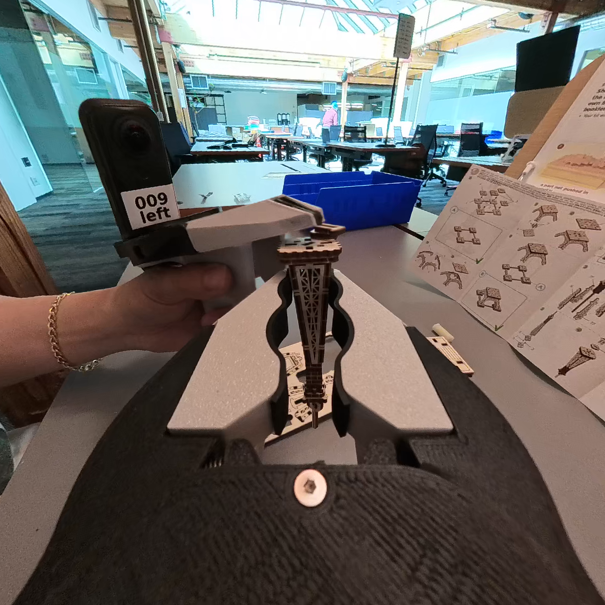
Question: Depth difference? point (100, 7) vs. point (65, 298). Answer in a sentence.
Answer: The camera's distance to point (100, 7) is greater than its distance to point (65, 298) by 180.6 inches.

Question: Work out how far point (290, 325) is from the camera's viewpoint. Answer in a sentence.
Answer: The camera sees point (290, 325) at a depth of 13.4 inches.

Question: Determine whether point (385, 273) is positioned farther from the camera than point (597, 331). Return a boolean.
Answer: True

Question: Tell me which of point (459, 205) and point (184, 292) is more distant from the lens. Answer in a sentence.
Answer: Of point (459, 205) and point (184, 292), the camera is farther from point (459, 205).

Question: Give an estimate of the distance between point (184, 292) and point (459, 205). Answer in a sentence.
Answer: The Euclidean distance from point (184, 292) to point (459, 205) measures 14.7 inches.

